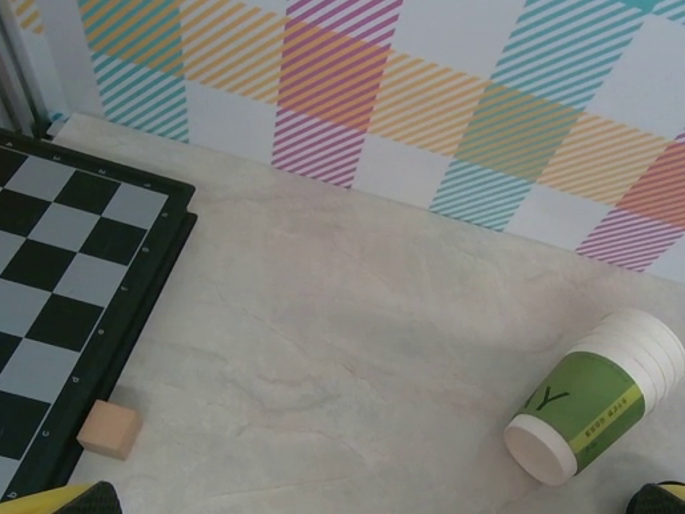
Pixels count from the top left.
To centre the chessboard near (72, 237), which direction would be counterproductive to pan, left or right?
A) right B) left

A

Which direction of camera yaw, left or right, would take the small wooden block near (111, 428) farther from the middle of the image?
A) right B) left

A

